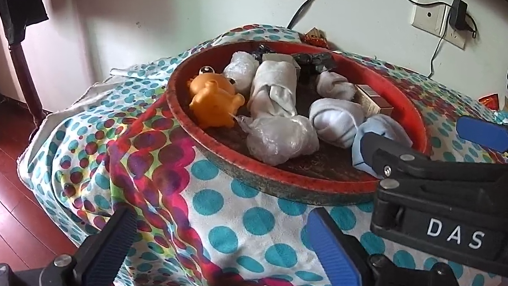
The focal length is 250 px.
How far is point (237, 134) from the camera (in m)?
0.262
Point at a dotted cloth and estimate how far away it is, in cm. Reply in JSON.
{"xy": [221, 262], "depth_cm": 19.0}
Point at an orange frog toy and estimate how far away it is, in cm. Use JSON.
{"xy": [215, 105], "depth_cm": 24.0}
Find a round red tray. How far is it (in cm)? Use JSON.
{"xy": [323, 183], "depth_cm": 16.0}
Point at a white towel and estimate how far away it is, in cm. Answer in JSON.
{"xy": [276, 79], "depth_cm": 25.2}
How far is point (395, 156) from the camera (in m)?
0.098
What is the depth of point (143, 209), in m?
0.254
